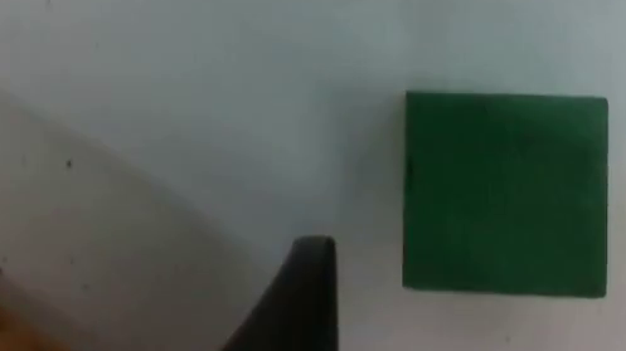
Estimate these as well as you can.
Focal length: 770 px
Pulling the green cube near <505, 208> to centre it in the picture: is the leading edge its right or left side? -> Left.
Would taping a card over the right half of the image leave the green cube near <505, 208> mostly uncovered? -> No.
